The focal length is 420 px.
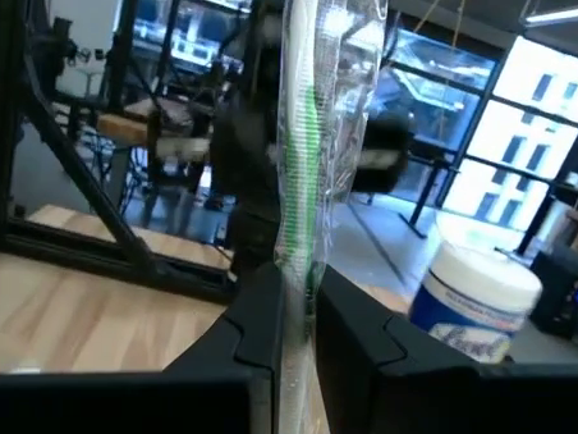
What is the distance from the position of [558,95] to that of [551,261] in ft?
7.910

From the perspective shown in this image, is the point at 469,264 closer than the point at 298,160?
No

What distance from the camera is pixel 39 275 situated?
0.514 meters

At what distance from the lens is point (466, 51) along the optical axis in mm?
4457

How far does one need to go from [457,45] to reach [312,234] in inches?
196.65

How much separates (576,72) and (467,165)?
1423 mm

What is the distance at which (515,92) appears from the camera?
181.70 inches

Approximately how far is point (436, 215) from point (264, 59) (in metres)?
4.955

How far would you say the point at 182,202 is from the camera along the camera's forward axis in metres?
2.871

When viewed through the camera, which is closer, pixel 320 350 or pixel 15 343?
pixel 320 350

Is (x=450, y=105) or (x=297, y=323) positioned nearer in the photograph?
(x=297, y=323)

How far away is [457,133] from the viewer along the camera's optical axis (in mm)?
4724

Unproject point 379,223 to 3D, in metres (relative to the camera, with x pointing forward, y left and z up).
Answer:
(4.141, -0.869, -0.061)

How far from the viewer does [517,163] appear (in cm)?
483.0

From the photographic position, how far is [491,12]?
14.169 feet

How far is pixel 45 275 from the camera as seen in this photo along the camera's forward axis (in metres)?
0.518

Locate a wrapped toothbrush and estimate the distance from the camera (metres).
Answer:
[302,154], 0.106 metres

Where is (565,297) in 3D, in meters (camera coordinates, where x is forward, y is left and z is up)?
(2.964, -1.887, -0.551)
